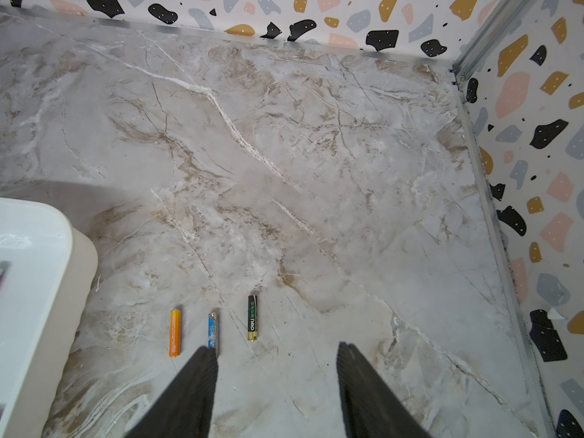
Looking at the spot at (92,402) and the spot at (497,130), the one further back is the spot at (497,130).
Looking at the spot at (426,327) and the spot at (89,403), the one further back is the spot at (426,327).
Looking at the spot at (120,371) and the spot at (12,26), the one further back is the spot at (12,26).
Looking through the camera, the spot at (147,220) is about 29.7 cm away.
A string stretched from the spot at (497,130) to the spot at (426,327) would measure 34.4 cm.
